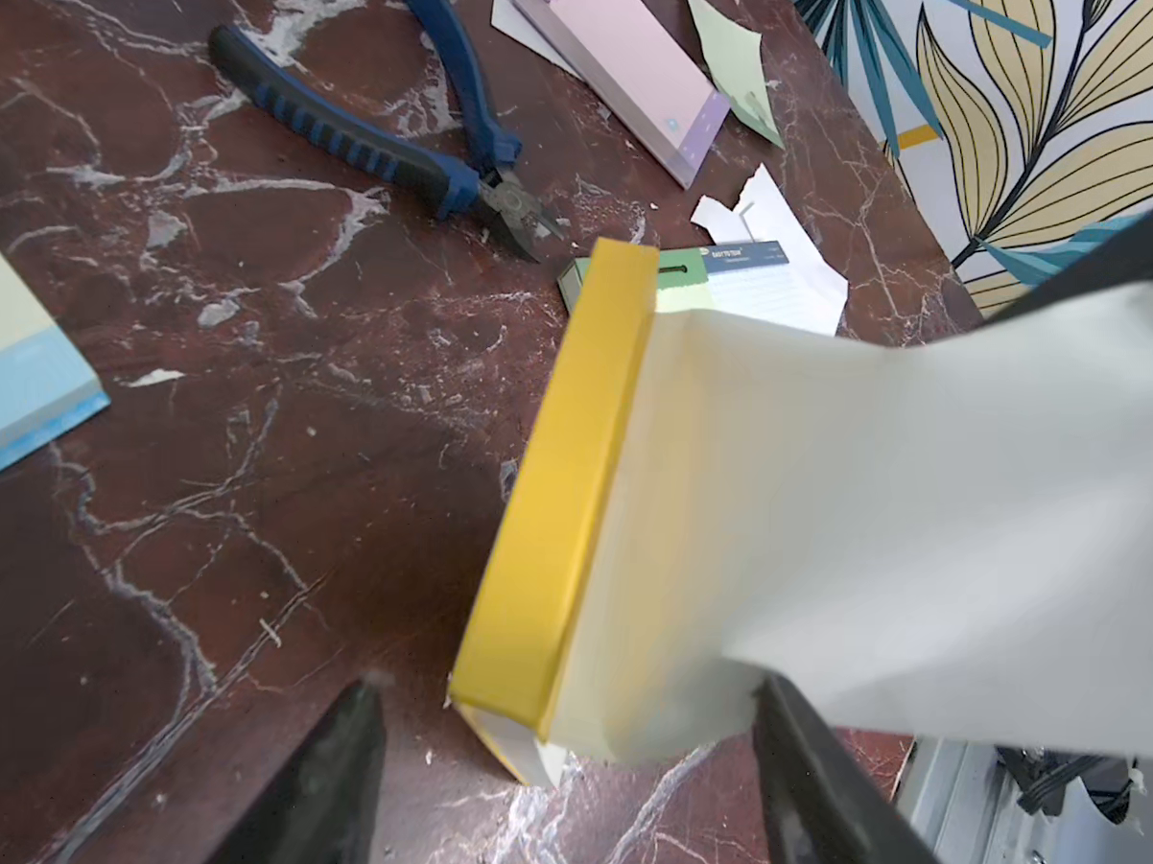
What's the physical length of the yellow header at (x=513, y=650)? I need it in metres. around 0.09 metres
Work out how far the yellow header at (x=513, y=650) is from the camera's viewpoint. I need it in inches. 4 inches.
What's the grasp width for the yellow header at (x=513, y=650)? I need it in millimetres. Roughly 16 millimetres.
